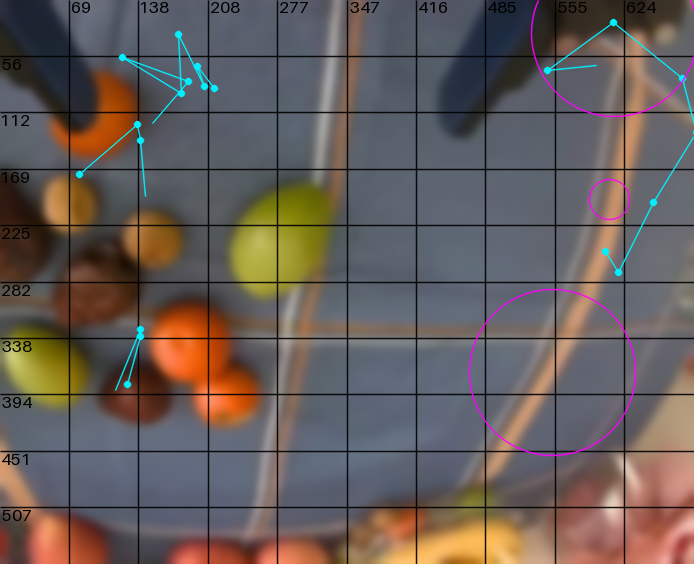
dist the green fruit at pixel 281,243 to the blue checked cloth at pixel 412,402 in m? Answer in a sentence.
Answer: The distance from the green fruit at pixel 281,243 to the blue checked cloth at pixel 412,402 is 0.169m.
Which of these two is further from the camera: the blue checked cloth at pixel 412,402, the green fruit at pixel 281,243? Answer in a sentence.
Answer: Between the green fruit at pixel 281,243 and the blue checked cloth at pixel 412,402, the one that lies farther from the camera is the blue checked cloth.
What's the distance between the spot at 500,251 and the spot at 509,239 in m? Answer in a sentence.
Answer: The spot at 509,239 lies at a distance from the spot at 500,251 of about 0.010m.
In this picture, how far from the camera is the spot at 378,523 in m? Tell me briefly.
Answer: Measured from the camera, the spot at 378,523 is 0.322m away.
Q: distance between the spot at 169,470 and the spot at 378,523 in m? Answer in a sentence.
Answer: The estimated distance from the spot at 378,523 to the spot at 169,470 is 0.192m.
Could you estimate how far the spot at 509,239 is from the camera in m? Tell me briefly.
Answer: The depth at the spot at 509,239 is 0.234m.
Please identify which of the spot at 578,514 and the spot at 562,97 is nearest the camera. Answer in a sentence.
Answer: When the spot at 578,514 and the spot at 562,97 are compared by distance to the camera, the closer is the spot at 562,97.
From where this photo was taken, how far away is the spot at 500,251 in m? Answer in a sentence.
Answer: Looking through the camera, the spot at 500,251 is about 0.236m away.
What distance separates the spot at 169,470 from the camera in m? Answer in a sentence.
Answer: The image puts the spot at 169,470 at a depth of 0.243m.
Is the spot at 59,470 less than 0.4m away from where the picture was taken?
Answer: Yes
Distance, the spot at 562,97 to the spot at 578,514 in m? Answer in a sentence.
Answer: distance from the spot at 562,97 to the spot at 578,514 is roughly 0.549m
